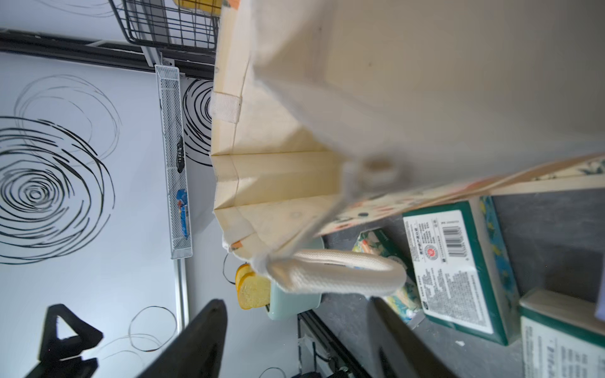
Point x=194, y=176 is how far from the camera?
64 cm from the camera.
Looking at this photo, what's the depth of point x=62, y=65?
51 cm.
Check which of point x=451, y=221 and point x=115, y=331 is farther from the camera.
My answer is point x=115, y=331.
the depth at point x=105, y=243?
The camera is 56 cm from point x=105, y=243.
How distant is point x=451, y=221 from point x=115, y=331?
roughly 82 cm
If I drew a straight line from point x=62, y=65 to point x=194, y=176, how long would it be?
Best guess: 38 cm.
